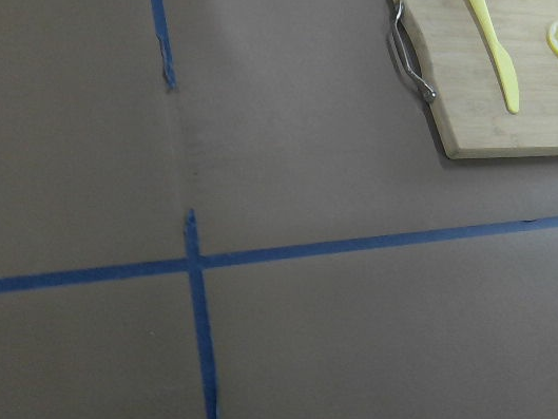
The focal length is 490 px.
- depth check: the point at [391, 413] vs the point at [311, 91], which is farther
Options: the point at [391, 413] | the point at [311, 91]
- the point at [311, 91]
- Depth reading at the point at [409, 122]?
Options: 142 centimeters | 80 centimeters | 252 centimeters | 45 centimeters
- 45 centimeters
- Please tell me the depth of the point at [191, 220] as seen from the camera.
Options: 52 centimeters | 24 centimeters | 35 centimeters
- 35 centimeters
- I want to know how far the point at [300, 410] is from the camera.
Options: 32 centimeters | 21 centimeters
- 32 centimeters
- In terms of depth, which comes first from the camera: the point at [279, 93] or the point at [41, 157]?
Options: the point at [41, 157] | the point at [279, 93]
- the point at [41, 157]
